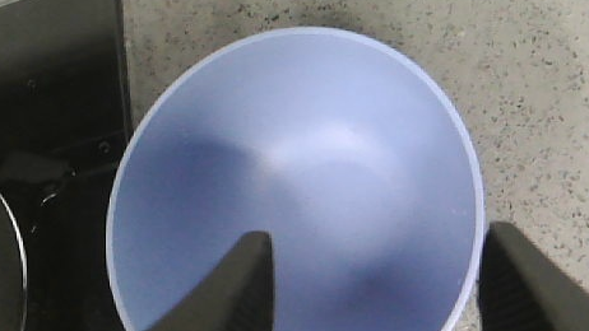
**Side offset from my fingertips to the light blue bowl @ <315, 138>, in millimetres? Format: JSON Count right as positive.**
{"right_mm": -31}

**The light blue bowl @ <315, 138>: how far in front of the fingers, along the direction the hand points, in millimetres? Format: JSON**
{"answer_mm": 187}

